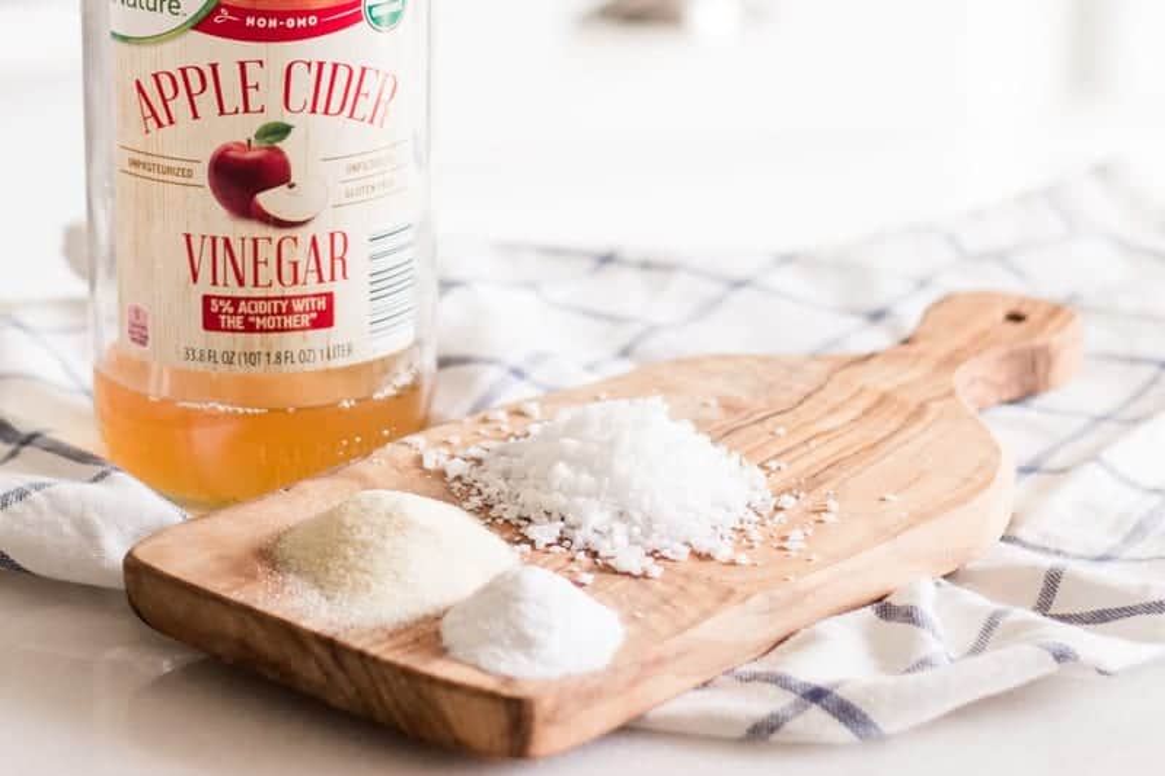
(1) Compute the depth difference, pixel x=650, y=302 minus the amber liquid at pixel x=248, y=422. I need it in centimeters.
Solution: 21.3 centimeters
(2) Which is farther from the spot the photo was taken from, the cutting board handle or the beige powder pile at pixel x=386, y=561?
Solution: the cutting board handle
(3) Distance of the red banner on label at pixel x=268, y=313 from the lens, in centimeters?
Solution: 78.8 centimeters
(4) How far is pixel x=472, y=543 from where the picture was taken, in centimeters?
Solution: 72.5 centimeters
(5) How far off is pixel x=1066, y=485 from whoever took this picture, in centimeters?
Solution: 83.1 centimeters
